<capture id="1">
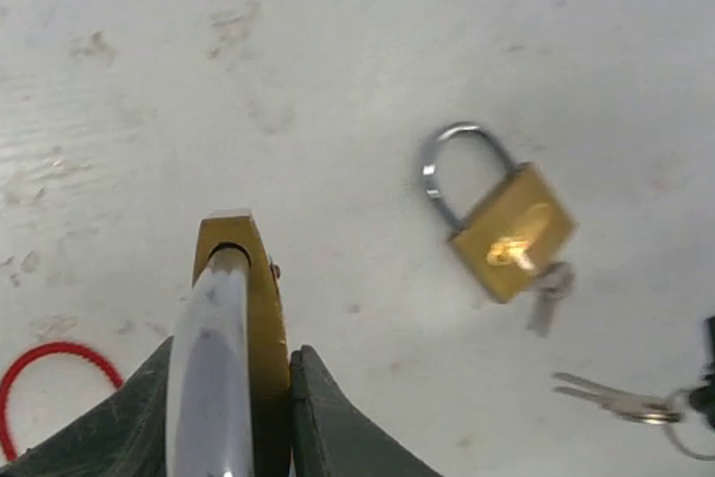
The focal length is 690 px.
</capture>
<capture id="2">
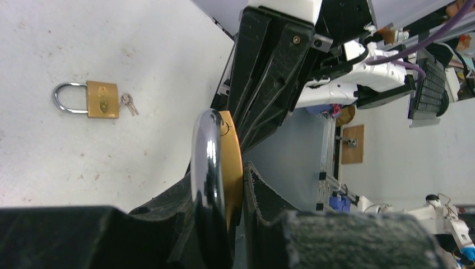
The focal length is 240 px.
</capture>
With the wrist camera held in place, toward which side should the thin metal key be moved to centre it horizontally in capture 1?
left

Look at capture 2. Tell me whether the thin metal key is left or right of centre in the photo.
left

